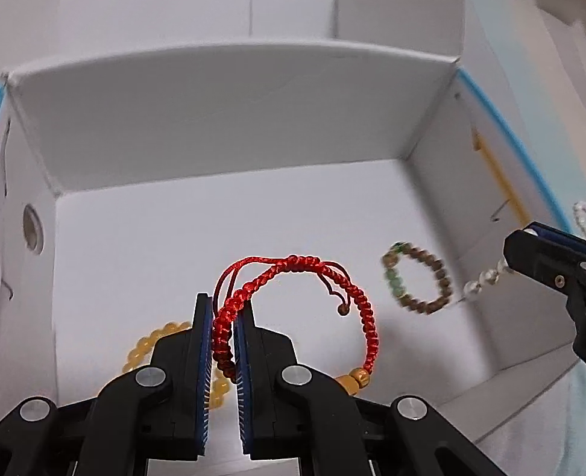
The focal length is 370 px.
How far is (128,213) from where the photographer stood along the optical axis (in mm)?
258

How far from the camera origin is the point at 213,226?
269mm

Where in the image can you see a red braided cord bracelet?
(302, 287)

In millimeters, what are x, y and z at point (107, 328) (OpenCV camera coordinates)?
(-119, 61, 214)

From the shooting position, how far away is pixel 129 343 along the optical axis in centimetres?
21.4

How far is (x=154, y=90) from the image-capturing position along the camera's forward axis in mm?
205

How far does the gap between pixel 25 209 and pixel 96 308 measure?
82 mm

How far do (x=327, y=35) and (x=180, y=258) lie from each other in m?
0.357

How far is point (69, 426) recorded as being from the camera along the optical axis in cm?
5.8

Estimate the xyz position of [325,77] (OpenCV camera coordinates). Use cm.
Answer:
(2.6, -11.0, 24.0)

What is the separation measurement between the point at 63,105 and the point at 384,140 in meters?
0.262

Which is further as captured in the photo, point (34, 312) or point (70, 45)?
point (70, 45)

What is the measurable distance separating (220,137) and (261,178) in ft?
0.180

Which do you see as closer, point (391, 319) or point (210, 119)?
point (210, 119)

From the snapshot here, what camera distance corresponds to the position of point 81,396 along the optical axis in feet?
0.618

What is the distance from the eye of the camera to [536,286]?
225mm

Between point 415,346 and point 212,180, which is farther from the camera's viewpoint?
point 212,180

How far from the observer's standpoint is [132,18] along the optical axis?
33.6 centimetres
